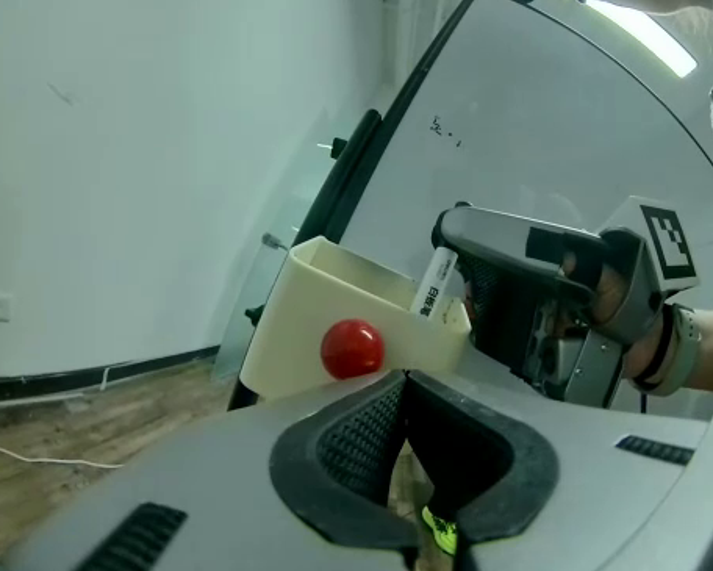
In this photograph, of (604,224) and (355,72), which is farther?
(355,72)

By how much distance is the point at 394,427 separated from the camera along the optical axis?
0.099m

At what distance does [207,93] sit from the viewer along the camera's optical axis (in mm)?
943

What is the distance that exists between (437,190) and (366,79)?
2.783 meters

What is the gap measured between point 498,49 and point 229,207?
1692mm

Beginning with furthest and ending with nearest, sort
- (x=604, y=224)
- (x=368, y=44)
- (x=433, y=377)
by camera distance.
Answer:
(x=368, y=44) > (x=604, y=224) > (x=433, y=377)

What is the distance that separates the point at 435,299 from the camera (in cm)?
14.1

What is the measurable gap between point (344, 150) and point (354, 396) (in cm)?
24.1

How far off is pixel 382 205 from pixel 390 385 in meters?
0.194

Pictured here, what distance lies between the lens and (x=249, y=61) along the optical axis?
1.010 metres

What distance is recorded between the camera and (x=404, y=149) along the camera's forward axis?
24.2 centimetres

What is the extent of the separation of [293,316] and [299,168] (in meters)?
2.165

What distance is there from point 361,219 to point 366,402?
0.640ft

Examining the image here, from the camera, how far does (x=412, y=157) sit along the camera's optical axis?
9.49 inches

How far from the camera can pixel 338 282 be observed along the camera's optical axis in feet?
0.443

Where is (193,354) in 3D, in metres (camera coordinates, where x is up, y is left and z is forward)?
(-0.558, 1.302, 1.740)

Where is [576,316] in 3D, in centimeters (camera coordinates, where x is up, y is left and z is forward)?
(-2.5, -14.3, 11.5)

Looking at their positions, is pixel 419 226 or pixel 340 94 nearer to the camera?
pixel 419 226

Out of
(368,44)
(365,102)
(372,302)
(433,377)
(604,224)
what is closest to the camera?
(433,377)

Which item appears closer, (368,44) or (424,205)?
(424,205)

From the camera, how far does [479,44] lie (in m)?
0.242

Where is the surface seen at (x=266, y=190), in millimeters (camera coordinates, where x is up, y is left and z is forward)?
(729, 726, 1751)

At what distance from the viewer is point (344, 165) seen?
237 mm
